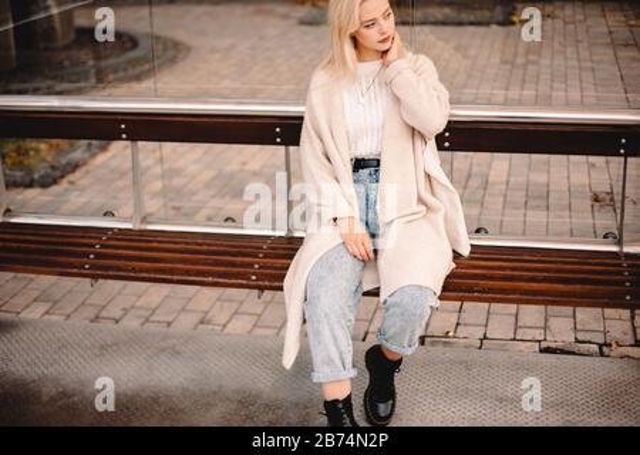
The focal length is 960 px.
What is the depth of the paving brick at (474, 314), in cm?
471.1
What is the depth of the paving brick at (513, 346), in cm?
435.5
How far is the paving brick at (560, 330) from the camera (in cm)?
450.8
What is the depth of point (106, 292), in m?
5.15
